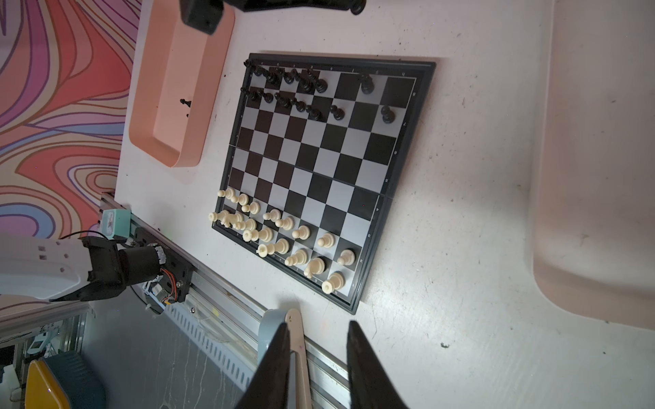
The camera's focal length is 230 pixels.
1. Down or up in the picture: which way must the board at 321,169 go to end up at the black chessman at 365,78?
up
2. Should the gripper move right or left so that it ends up closer to the black pawn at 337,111?
right
3. Hey, if I nudge the gripper 0.09 meters forward, are the fingertips going to end up past the black pawn?
no
